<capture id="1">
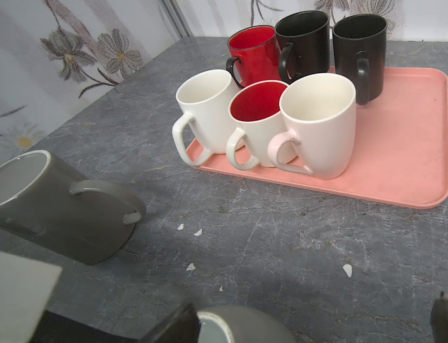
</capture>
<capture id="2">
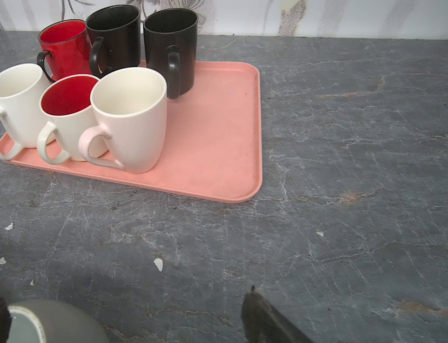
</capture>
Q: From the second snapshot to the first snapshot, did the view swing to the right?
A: No.
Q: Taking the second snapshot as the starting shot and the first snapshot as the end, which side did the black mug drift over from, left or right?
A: Left.
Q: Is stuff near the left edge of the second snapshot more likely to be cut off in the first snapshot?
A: No.
